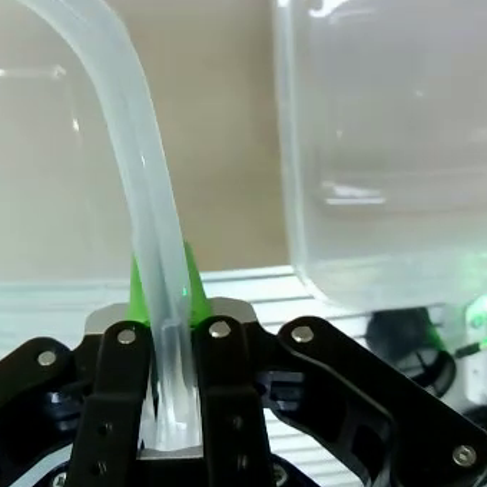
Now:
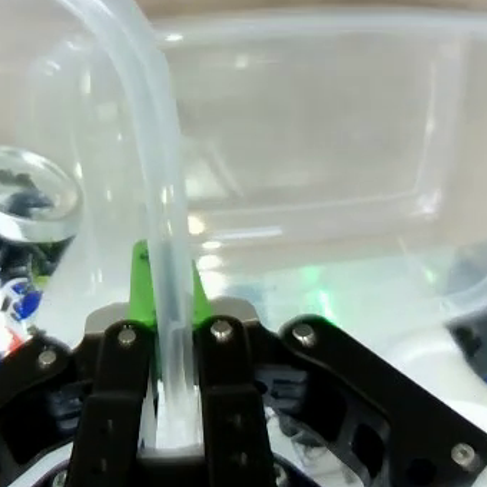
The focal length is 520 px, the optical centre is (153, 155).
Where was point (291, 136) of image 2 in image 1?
[485, 85]
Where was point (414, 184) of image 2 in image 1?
out of view
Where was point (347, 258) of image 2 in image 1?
out of view
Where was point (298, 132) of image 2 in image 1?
out of view
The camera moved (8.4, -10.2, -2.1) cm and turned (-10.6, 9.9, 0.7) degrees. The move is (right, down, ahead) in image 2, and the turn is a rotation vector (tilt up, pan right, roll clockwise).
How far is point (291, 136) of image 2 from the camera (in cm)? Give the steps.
Same point in image 1: (485, 85)
Lens distortion: too large to triangulate
Depth by eye ~ 36.6 cm
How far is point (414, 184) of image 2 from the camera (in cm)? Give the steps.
Same point in image 1: out of view, so can't triangulate
Depth by eye ~ 38.9 cm
